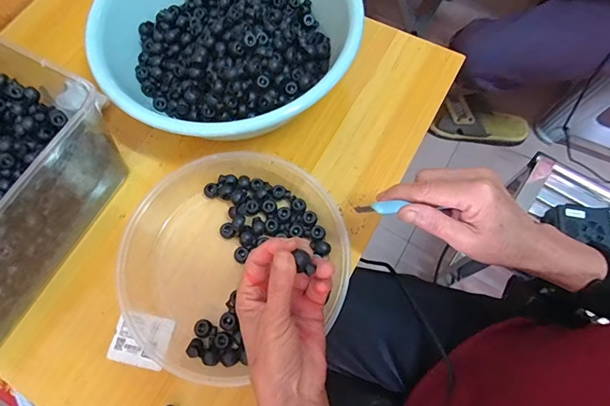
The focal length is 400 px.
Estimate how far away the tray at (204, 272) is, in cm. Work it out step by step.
Endpoints: (115, 271), (351, 271)
Real size: about 24.4 cm
Apparent size = 351 - 115 = 236 px
Distance = focal length * real size / apparent size = 400 * 24.4 / 236 = 41.4 cm
